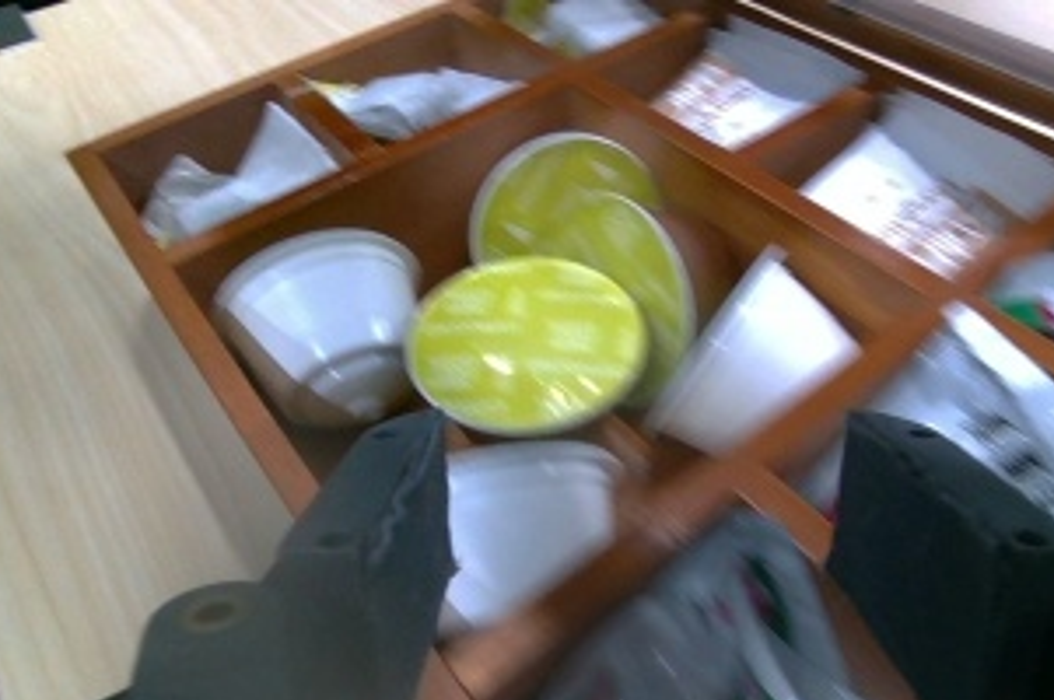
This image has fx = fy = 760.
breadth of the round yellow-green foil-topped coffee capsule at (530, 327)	5.3 cm
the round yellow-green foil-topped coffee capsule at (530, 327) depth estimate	17.6 cm
